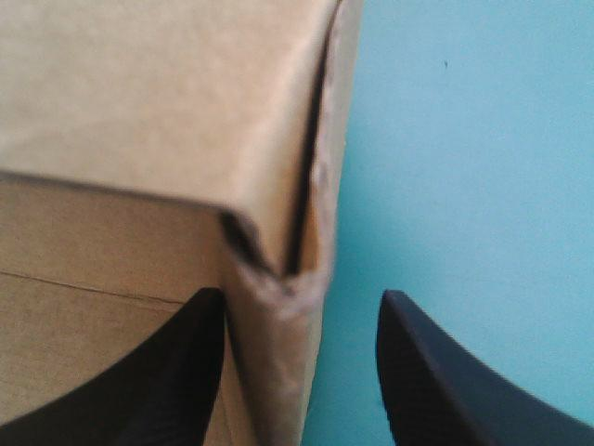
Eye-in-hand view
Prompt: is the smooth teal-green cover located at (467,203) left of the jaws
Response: no

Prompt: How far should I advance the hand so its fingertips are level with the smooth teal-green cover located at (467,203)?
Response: Close to 11.2 cm.

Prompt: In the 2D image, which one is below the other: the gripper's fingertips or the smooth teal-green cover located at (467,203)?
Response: The gripper's fingertips appear below the smooth teal-green cover located at (467,203) in the 2D image.

